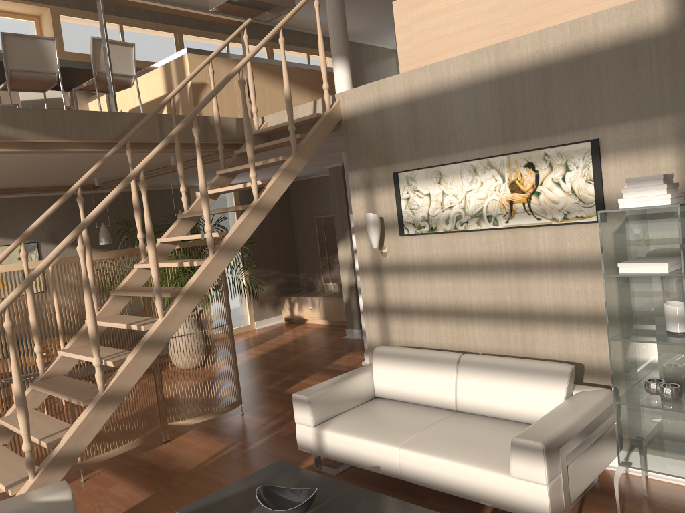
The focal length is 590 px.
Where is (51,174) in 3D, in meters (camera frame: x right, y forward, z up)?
(-3.05, 6.23, 0.86)

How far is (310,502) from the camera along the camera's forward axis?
281 centimetres

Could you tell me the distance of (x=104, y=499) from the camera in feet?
13.1

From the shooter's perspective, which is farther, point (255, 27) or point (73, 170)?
point (255, 27)

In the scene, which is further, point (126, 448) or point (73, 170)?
point (73, 170)

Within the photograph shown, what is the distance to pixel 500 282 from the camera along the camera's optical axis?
4.01m

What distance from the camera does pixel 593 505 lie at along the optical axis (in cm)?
323

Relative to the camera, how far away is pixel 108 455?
4445 mm

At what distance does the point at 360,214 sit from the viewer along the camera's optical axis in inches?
189

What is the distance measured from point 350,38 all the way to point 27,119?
849cm

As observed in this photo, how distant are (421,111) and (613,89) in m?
1.33

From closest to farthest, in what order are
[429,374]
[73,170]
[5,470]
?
[5,470]
[429,374]
[73,170]

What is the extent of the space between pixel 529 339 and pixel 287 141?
2.35m

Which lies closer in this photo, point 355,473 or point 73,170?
point 355,473

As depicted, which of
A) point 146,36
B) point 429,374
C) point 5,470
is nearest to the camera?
point 5,470

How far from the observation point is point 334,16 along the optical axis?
21.0 feet

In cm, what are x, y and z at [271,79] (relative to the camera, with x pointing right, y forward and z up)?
(-84, 699, 208)

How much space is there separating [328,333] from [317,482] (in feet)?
18.1

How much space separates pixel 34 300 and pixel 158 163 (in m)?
2.66

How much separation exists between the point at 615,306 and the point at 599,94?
1263mm

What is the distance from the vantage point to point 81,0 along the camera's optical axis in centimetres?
787

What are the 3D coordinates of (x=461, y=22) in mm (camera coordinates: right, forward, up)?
(840, 4174, 1650)

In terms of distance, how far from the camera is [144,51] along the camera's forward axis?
27.8ft
